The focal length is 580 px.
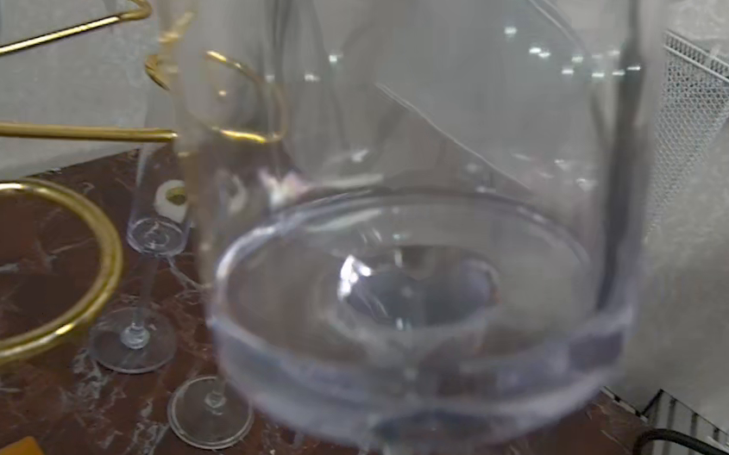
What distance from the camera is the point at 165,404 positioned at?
0.506m

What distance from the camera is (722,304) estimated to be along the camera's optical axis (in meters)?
0.664

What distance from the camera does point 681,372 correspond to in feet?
2.349

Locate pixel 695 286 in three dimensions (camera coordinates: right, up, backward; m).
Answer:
(0.410, -0.068, -0.675)

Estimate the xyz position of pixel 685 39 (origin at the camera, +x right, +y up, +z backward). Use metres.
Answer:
(0.352, 0.193, -0.592)

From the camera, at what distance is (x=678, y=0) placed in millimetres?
600

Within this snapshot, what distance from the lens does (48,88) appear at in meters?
0.689

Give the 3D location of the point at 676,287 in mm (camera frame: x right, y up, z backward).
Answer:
(393, -70, -688)

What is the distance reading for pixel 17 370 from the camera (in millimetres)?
491

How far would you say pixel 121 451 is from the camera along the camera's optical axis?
464 mm

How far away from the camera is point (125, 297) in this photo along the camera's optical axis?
58.2cm

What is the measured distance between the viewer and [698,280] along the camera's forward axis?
67.2 centimetres
